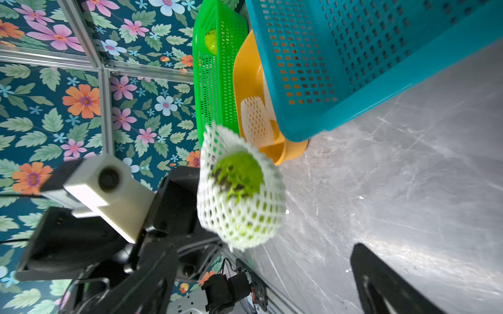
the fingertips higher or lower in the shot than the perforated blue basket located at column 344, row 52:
lower
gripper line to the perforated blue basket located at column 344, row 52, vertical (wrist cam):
9.5 cm up
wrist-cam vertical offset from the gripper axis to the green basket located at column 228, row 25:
15.1 cm up
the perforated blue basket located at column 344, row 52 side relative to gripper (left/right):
right
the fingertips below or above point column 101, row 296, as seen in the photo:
above
